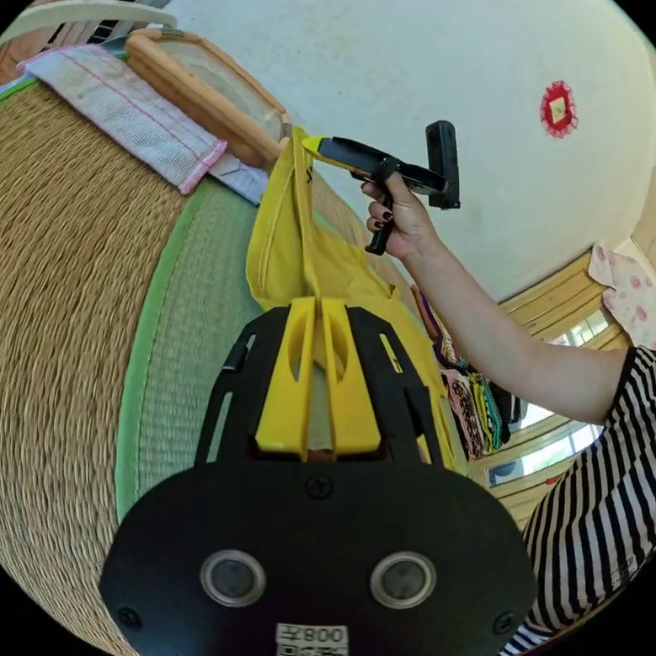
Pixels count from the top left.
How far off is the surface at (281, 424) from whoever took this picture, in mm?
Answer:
Roughly 69 millimetres.
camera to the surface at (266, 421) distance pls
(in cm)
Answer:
Roughly 6.9 centimetres.
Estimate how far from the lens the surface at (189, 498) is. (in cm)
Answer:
Roughly 4.4 centimetres.
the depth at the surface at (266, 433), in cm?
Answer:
Roughly 6.6 centimetres.
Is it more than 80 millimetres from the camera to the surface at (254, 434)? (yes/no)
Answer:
No.
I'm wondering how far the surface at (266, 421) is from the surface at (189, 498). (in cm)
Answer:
Roughly 3.2 centimetres.
